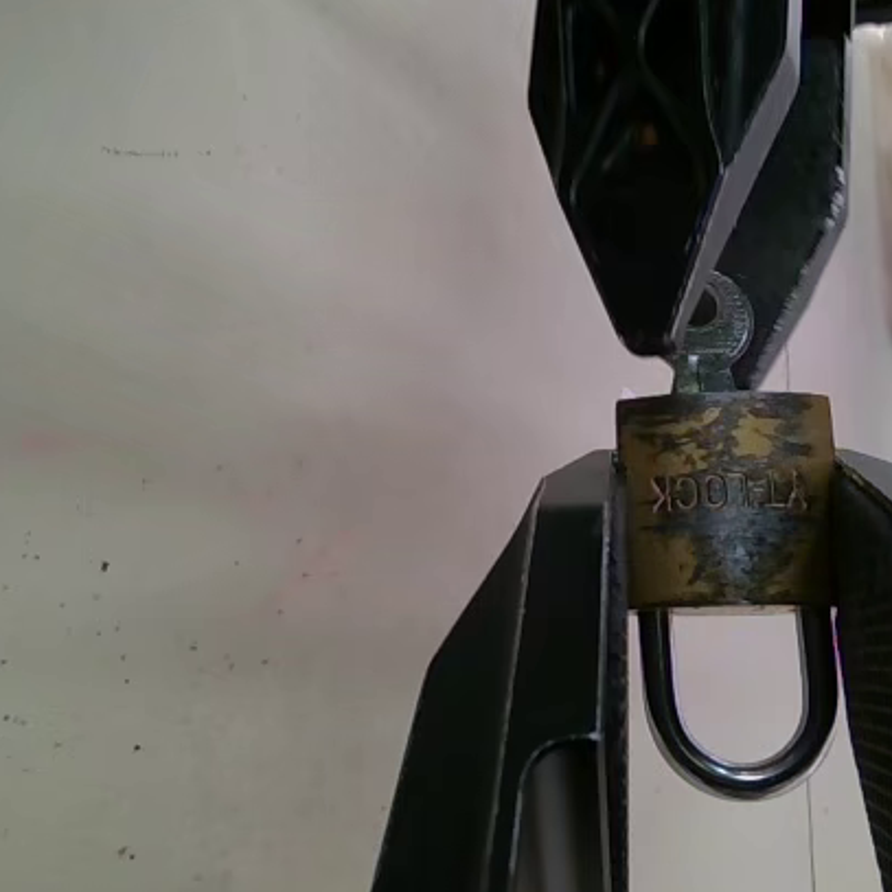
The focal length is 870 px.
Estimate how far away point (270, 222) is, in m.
0.168
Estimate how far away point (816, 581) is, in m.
0.091
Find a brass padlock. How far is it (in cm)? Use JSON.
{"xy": [726, 470], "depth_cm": 9.3}
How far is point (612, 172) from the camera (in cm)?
9.4
